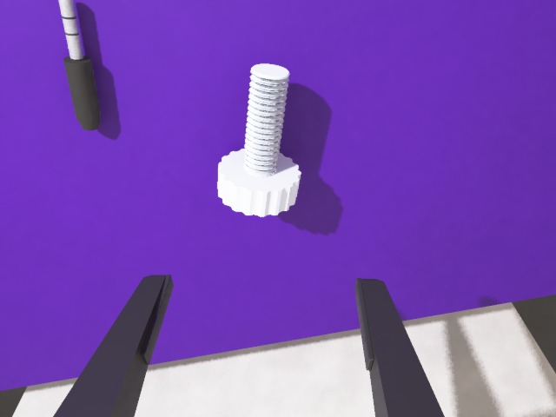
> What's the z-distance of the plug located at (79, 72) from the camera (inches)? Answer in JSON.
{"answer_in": 8.0}
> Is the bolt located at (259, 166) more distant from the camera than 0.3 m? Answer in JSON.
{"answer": false}
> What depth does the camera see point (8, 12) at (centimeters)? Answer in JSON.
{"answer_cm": 19.7}
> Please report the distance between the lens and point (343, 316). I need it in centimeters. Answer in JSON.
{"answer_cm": 35.3}
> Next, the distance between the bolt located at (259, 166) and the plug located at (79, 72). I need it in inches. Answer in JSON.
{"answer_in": 4.1}
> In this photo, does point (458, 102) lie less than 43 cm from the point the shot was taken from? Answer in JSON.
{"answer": true}
